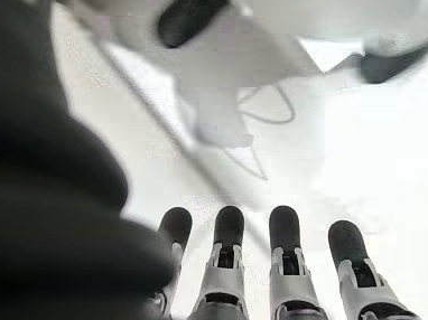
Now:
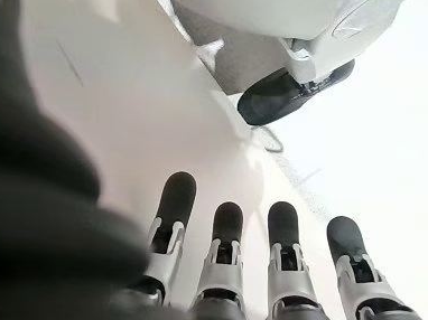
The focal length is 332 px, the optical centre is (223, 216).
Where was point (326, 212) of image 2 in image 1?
out of view
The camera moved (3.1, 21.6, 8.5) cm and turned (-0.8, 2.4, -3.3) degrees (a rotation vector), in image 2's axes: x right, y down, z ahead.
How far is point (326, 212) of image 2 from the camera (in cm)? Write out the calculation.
In image 1: out of view, so can't triangulate
Depth by eye ≈ 51.3 cm
